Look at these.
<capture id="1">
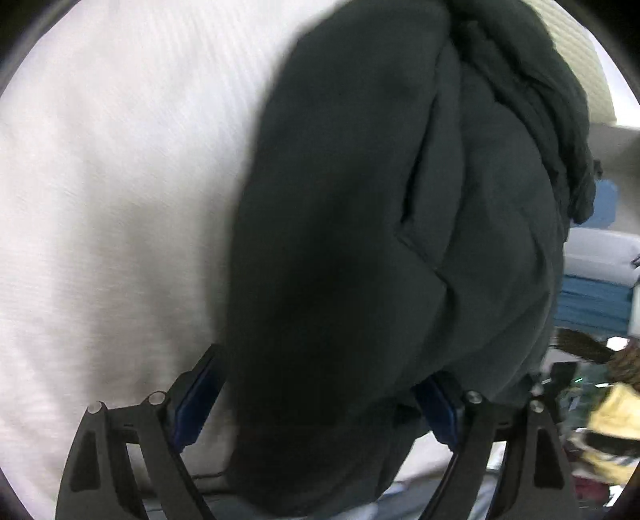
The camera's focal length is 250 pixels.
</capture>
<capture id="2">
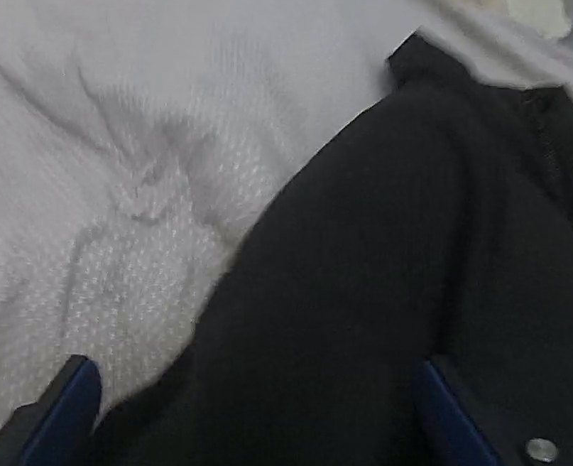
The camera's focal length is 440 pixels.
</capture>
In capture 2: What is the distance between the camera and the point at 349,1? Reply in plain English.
Approximately 376 mm.
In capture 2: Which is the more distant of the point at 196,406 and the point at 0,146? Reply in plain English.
The point at 0,146 is further away.
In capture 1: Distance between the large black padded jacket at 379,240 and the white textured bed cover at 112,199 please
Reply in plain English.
About 108 mm apart.
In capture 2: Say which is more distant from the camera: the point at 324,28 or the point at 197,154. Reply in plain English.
The point at 324,28 is more distant.
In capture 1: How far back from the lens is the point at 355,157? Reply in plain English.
The camera is 87 mm from the point at 355,157.
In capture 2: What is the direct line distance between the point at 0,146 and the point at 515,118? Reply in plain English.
Roughly 341 mm.
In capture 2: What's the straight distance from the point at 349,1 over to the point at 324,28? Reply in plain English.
Close to 64 mm.
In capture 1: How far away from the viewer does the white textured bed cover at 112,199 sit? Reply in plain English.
The white textured bed cover at 112,199 sits about 69 mm away.
